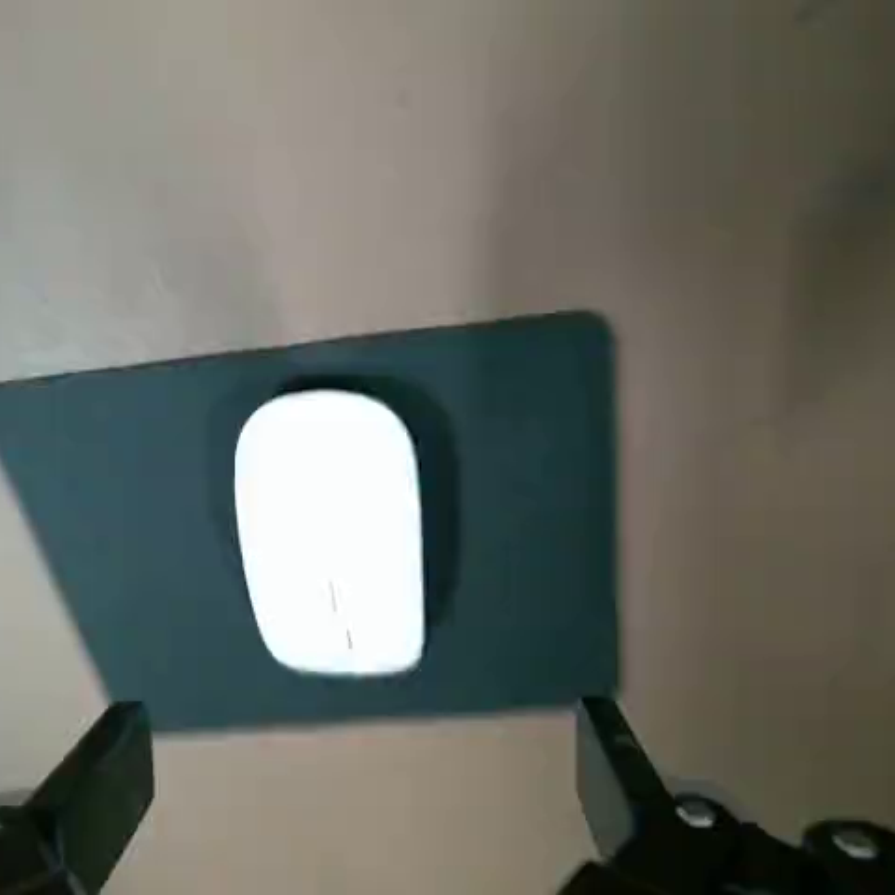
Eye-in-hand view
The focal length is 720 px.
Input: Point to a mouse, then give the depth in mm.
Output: x=332, y=526, 239 mm
